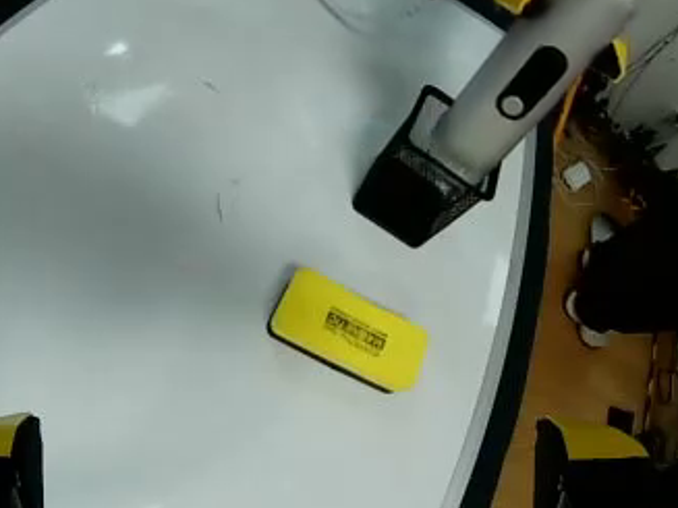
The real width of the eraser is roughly 5 centimeters.
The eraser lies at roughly 29 centimeters from the camera.
